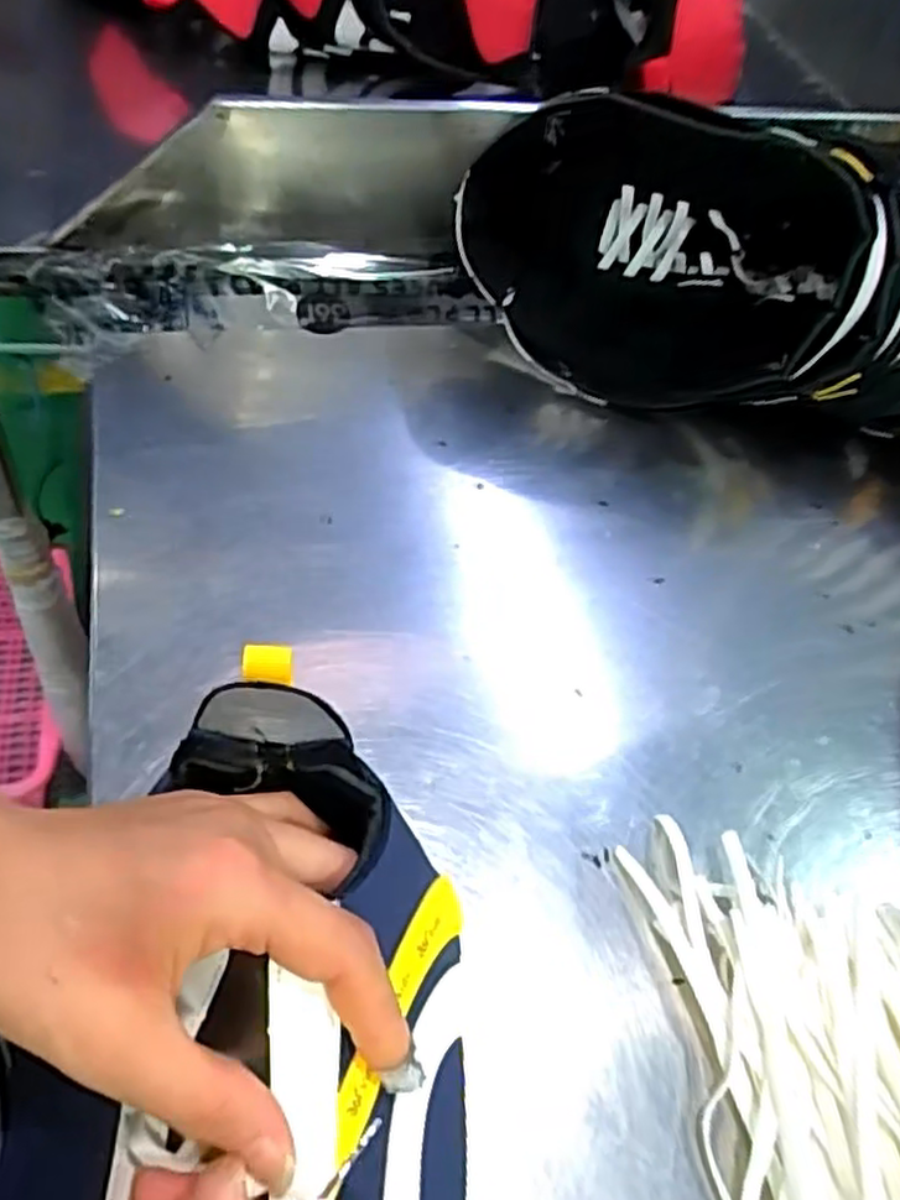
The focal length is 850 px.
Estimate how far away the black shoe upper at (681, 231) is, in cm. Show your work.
Edges: (454, 239), (862, 239)
Actual size ≈ 24.1 cm
Apparent size = 862 - 454 = 408 px
Depth = focal length · actual size / apparent size = 850 · 24.1 / 408 = 50.2 cm
